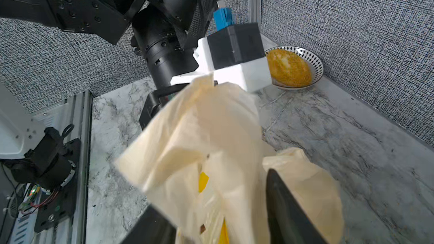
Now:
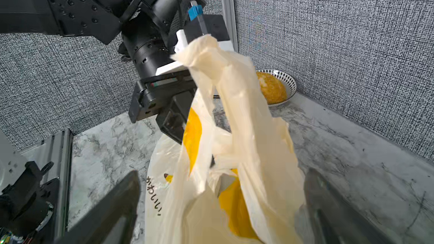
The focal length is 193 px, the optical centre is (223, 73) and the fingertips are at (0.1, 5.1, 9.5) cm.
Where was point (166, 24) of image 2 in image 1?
[180, 20]
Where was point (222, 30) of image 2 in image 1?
[257, 44]
